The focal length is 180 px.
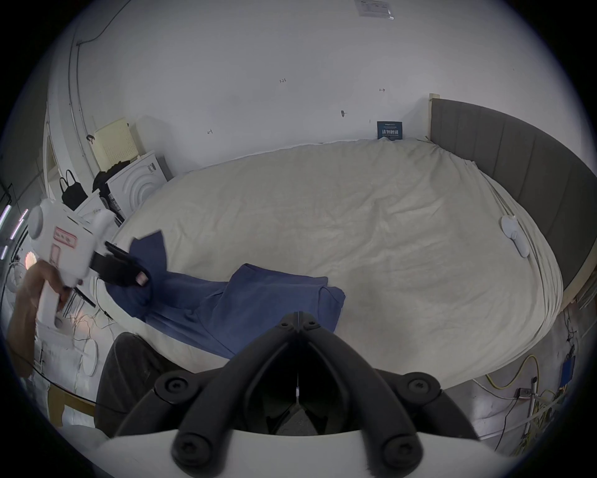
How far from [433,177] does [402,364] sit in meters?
0.57

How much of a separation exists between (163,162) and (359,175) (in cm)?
179.6

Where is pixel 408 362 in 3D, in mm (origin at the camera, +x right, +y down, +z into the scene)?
(151, 169, 173)

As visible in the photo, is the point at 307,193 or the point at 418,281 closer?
the point at 418,281

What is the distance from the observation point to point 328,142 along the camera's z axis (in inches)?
41.20

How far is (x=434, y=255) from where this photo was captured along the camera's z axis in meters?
0.28

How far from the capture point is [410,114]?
81.2cm

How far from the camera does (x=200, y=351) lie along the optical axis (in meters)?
0.24

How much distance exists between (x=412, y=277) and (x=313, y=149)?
2.718ft

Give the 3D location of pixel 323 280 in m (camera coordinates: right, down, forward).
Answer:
(0.044, 0.071, 0.297)

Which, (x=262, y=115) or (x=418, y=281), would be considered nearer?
(x=418, y=281)

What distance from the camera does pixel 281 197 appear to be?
1.724 feet

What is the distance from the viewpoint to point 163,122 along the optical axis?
3.324 ft

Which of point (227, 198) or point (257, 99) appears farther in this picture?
point (257, 99)

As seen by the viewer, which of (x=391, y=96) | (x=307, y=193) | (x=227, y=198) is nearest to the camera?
(x=307, y=193)

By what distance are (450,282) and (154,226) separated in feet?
3.23

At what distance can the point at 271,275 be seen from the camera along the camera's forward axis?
30.9 centimetres

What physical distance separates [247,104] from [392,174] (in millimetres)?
1055

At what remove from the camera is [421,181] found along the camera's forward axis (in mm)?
456

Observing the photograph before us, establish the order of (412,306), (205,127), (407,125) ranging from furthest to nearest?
1. (205,127)
2. (407,125)
3. (412,306)

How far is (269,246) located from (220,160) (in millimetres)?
1228

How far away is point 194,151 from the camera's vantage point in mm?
1218

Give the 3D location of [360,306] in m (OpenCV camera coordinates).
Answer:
(0.098, 0.105, 0.254)
